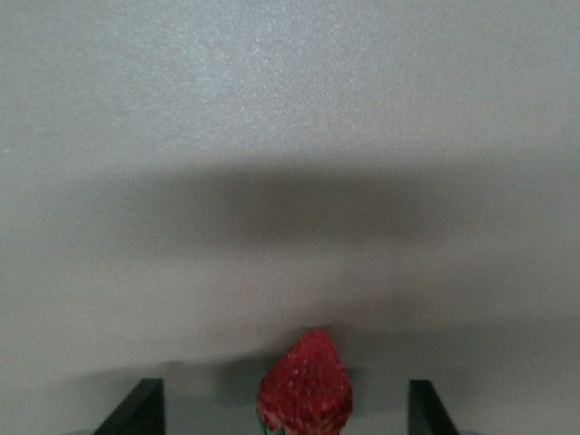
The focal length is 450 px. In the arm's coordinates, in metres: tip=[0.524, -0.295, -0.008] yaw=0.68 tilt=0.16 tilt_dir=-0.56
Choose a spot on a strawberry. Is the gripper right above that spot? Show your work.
Strawberry: at (304, 394)
Spot straight below the gripper: (286, 392)
Gap right in the image ≈ 0.006 m
Gap up in the image ≈ 0.014 m
Image right, in the arm's axes = (cos(yaw), sin(yaw)) = (cos(0.68), sin(0.68)) = (0.778, 0.629)
Image up, in the arm's axes = (-sin(yaw), cos(yaw)) = (-0.629, 0.778)
Move = gap right × image right + gap up × image up = 0.006 × (0.778, 0.629) + 0.014 × (-0.629, 0.778) = (-0.004, 0.015) m
Target = tip + move = (0.524, -0.295) + (-0.004, 0.015) = (0.520, -0.280) m
Distance to move = √((-0.004)² + 0.015²) = 0.016 m
Lined up (within 0.02 m)? 0.016 < 0.02, so yes
